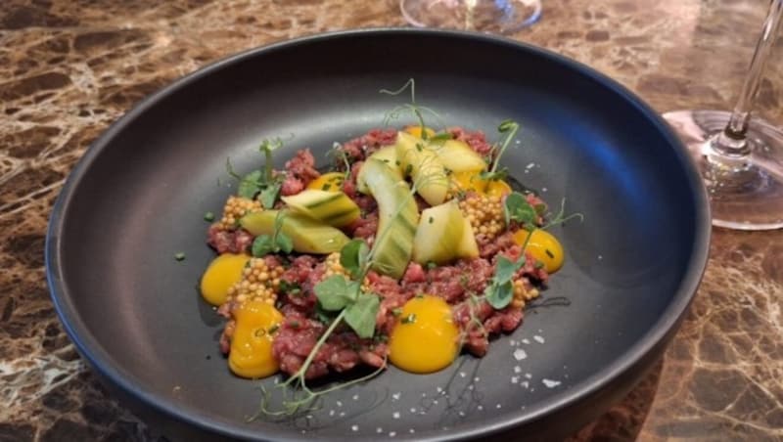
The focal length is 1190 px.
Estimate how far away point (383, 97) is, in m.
0.53
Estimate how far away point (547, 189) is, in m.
0.48
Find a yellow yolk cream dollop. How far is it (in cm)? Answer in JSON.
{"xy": [424, 335], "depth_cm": 41.0}
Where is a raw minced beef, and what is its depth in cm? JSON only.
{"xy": [384, 286], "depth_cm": 42.3}
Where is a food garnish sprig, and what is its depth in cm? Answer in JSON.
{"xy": [346, 313], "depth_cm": 40.4}
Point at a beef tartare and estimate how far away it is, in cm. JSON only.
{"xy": [377, 254], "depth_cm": 43.0}
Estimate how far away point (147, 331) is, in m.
0.42
